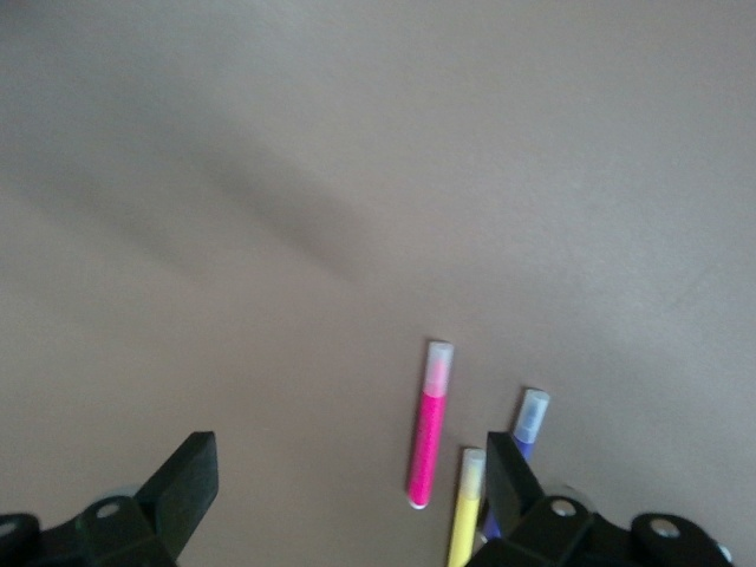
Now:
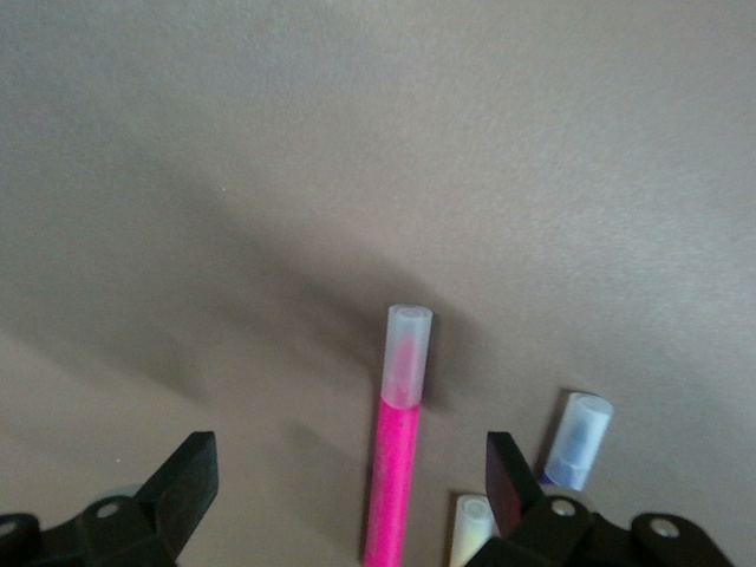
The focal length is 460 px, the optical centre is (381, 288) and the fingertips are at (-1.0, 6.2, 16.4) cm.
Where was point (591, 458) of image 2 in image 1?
[538, 425]
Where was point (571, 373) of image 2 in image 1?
[527, 377]
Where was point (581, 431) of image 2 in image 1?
[533, 410]
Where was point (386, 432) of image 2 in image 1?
[426, 411]
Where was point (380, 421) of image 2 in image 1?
[422, 404]
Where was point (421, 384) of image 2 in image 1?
[446, 384]
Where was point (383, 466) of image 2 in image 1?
[423, 430]
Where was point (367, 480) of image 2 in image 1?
[412, 439]
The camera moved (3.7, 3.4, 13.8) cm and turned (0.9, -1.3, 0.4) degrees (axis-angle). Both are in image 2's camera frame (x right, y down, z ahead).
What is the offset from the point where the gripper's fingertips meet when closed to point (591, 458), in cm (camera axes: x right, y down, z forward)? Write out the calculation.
In image 1: (538, 425)
Lens distortion: small
Without the rotation = (538, 425) rotated by (-0.9, 1.3, -0.4) degrees = (552, 433)
Parallax in x = 552 - 591 = -39 px
Pixels from centre = 552 - 381 = 171 px
Depth = (focal length × move right - pixels from centre × move ahead) / parallax = (460 × 3.7 - 171 × 13.8) / (-39) = (1702 - 2359.8) / (-39) = -657.8 / (-39) = 16.9 cm
Right of the camera = (x - centre x) × depth / focal length = (591 - 381) × 16.9 / 460 = 7.7 cm
Down from the camera = (y - centre y) × depth / focal length = (458 - 288) × 16.9 / 460 = 6.2 cm
Offset = (right, down, depth) - fingertips = (7.7, 6.2, 16.9) - (-1.0, 6.2, 16.4) = (8.7, 0.0, 0.5) cm
Between the fingers? no
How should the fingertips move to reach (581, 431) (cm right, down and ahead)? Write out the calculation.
In image 1: (533, 410)
Lens distortion: small
Without the rotation = (533, 410) rotated by (-0.9, 1.3, -0.4) degrees = (546, 418)
Parallax in x = 546 - 581 = -35 px
Pixels from centre = 546 - 381 = 165 px
Depth = (focal length × move right - pixels from centre × move ahead) / parallax = (460 × 3.7 - 165 × 13.8) / (-35) = (1702 - 2277) / (-35) = -575 / (-35) = 16.4 cm
Right of the camera = (x - centre x) × depth / focal length = (581 - 381) × 16.4 / 460 = 7.1 cm
Down from the camera = (y - centre y) × depth / focal length = (431 - 288) × 16.4 / 460 = 5.1 cm
Offset = (right, down, depth) - fingertips = (7.1, 5.1, 16.4) - (-1.0, 6.2, 16.4) = (8.1, -1.1, 0.0) cm
Between the fingers? no
